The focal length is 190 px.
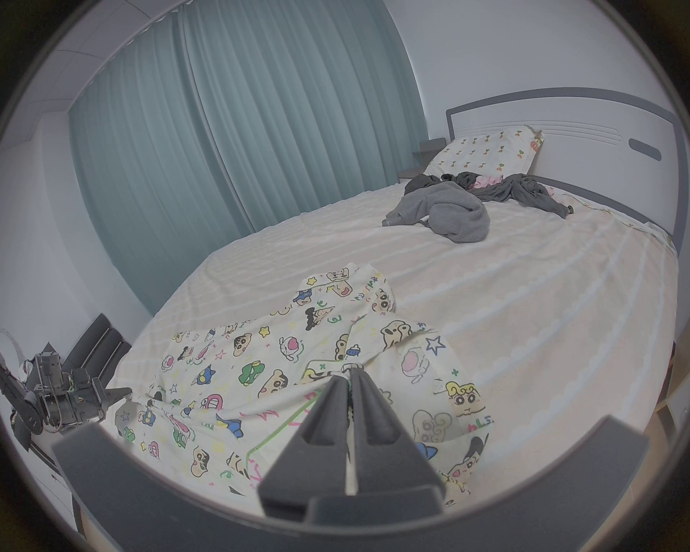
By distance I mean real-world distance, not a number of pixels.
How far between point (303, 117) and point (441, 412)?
1.642 meters

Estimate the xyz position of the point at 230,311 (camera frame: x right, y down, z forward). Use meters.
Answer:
(-0.295, 0.091, 0.433)

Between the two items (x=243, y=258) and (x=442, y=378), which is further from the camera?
(x=243, y=258)

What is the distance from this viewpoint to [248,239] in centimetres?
111.0

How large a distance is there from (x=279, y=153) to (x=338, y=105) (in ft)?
1.903

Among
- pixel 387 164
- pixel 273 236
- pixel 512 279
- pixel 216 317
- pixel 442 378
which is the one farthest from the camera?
pixel 387 164

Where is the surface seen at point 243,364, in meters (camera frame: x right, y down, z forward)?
(-0.174, 0.152, 0.277)

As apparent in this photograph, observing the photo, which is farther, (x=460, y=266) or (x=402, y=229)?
(x=402, y=229)

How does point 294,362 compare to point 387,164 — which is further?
point 387,164

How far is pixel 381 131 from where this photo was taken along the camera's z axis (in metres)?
1.264

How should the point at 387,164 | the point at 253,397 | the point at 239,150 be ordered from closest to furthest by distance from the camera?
the point at 253,397 → the point at 239,150 → the point at 387,164

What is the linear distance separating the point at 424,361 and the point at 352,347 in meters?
0.091

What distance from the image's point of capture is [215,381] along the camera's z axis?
259 millimetres

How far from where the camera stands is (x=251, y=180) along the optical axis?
48.14 inches

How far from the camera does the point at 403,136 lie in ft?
4.377

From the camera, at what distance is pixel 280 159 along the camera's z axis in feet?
3.954

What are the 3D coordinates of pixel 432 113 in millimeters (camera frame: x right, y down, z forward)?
(733, -1356, 1142)

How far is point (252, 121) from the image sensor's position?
3.323ft

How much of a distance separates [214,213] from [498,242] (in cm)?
173.8

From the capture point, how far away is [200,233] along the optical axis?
1325 mm

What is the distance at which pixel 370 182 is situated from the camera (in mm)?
1447

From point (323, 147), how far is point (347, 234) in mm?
1058

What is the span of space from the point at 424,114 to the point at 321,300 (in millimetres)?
1869
